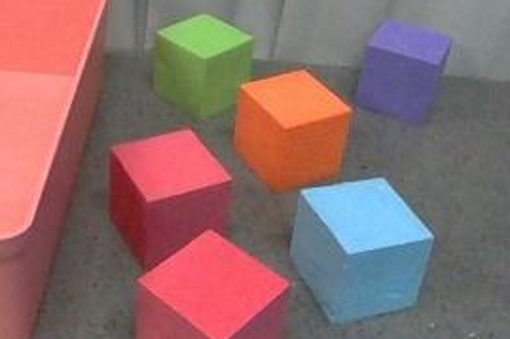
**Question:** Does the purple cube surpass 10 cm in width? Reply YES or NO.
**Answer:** NO

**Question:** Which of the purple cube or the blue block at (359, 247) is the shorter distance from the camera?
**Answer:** the blue block

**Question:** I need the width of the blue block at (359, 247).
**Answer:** ~8.7 cm

